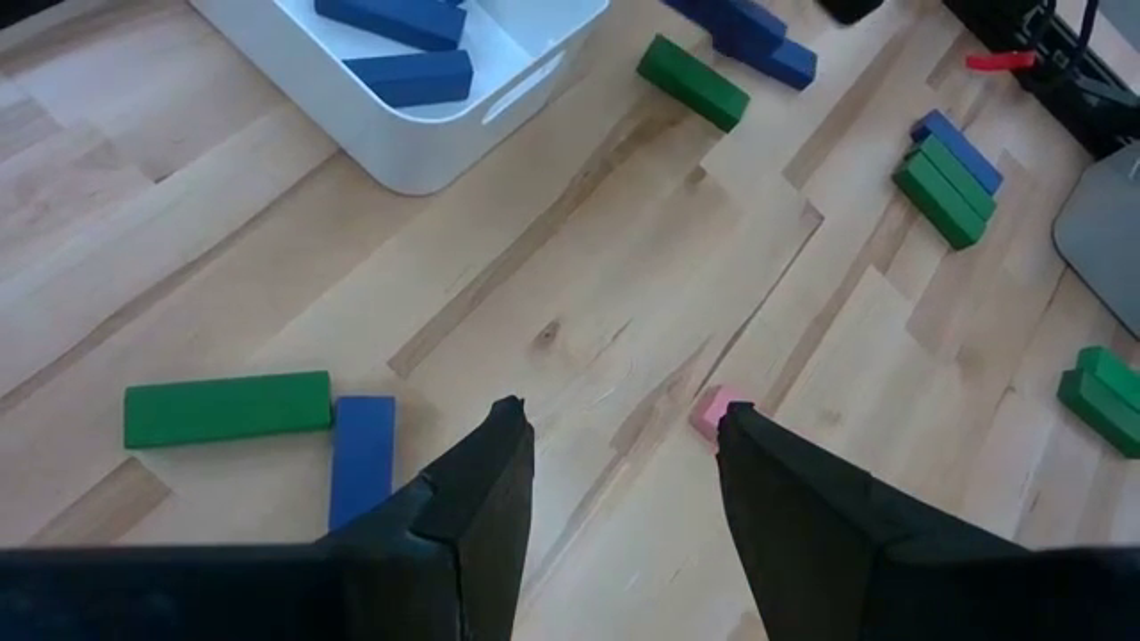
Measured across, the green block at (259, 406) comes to 1 inch.
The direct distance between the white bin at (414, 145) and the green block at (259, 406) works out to 5 inches.
